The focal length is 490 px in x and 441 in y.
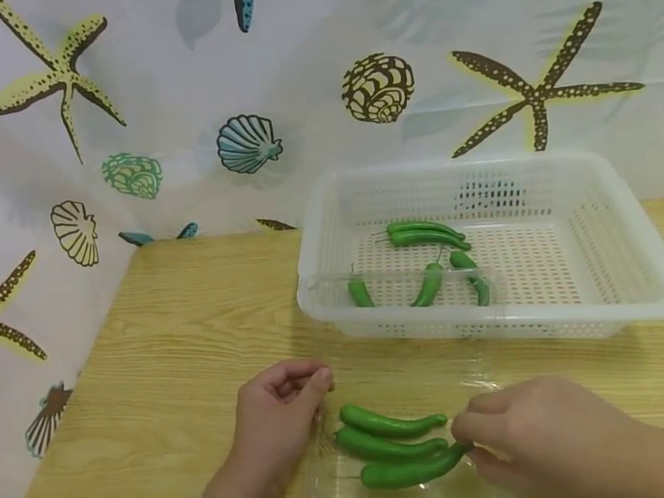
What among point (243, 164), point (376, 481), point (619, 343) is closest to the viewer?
point (376, 481)

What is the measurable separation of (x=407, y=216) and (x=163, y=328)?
1.217 feet

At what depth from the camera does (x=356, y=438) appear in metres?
0.486

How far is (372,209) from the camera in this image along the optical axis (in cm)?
68.1

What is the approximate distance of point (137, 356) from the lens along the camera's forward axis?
600mm

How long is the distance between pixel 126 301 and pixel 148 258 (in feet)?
0.310

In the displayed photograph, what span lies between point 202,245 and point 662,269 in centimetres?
56.6

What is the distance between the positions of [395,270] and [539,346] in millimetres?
182

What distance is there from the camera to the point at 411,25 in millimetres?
497

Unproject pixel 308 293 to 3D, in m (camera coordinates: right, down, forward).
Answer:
(-0.027, 0.052, 0.530)

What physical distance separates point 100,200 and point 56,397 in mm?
280

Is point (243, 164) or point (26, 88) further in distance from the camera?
point (243, 164)

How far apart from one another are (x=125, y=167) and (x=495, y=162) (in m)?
0.488

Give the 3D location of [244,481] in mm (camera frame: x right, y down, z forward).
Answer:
(-74, 213, 411)

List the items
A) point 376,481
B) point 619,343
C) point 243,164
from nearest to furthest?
point 376,481 < point 619,343 < point 243,164

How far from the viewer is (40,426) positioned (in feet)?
1.716

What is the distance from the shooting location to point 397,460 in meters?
0.471

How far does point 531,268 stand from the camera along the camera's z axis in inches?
24.42

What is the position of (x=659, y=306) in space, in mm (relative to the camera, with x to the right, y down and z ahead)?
(288, 54, 475)

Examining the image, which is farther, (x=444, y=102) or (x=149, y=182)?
(x=149, y=182)

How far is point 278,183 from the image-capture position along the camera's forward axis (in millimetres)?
661

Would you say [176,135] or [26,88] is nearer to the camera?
[26,88]

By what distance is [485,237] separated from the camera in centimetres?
66.4
